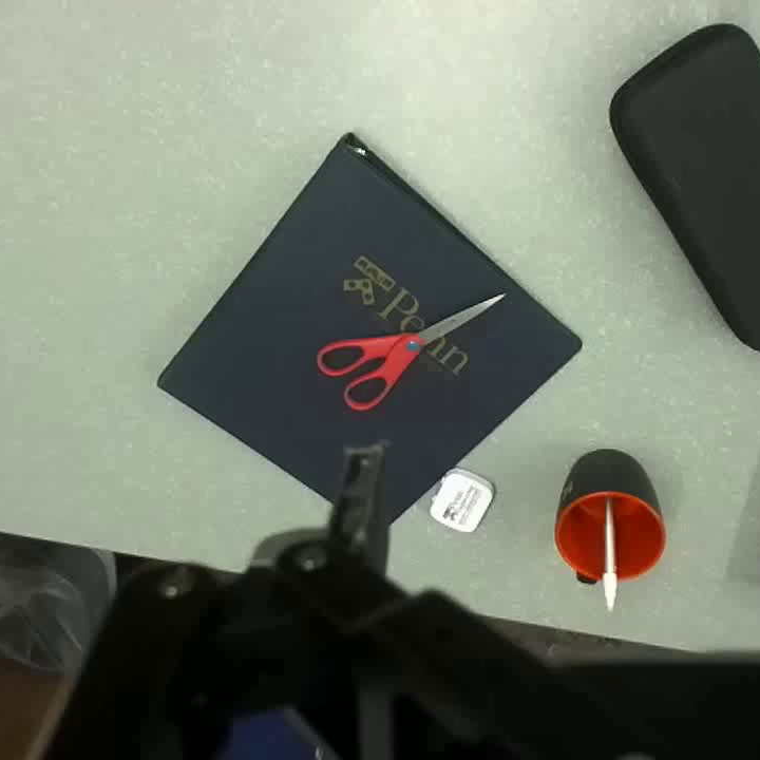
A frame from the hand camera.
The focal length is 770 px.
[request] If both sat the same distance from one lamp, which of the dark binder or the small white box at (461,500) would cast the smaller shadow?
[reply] The small white box
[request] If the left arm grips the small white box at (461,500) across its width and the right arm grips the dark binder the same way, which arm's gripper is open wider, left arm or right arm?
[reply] Right arm
